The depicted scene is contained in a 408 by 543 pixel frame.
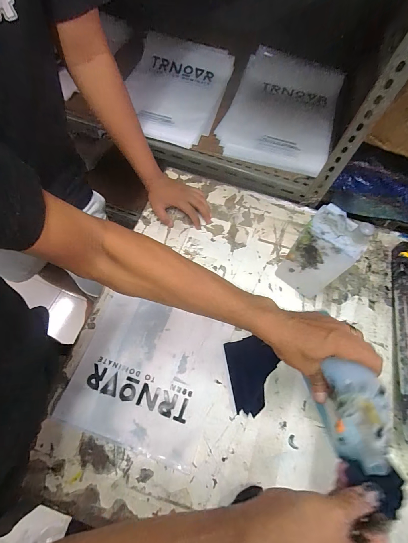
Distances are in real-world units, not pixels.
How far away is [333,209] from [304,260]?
0.12m

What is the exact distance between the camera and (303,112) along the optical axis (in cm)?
74.0

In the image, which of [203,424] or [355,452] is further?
[203,424]

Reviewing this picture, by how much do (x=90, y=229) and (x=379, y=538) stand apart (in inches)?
15.72

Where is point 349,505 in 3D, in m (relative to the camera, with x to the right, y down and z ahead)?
(0.134, 0.216, 0.249)

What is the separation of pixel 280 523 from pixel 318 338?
0.577 feet

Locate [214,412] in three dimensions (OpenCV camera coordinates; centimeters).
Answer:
(1.9, 24.8, 47.7)

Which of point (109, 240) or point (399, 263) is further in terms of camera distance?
point (399, 263)

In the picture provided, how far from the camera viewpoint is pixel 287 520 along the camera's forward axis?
24.1 cm

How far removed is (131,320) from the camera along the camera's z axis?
21.17 inches

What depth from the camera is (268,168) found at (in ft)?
2.20

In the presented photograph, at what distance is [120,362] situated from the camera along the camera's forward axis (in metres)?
0.50

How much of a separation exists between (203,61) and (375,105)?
1.749 ft

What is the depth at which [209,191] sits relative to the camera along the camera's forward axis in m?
0.68

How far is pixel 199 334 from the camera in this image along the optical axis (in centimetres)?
53.4

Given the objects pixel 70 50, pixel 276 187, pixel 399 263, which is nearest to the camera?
pixel 70 50

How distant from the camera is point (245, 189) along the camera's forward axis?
0.69 meters

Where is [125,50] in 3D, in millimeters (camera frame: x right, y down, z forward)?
(-255, -718, 876)

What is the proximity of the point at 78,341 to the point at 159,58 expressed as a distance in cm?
80.4

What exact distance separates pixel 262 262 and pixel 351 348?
316 millimetres

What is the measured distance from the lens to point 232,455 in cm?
45.1

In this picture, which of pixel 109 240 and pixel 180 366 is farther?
pixel 180 366

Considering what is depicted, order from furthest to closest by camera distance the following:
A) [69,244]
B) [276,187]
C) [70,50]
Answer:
[276,187] > [70,50] > [69,244]
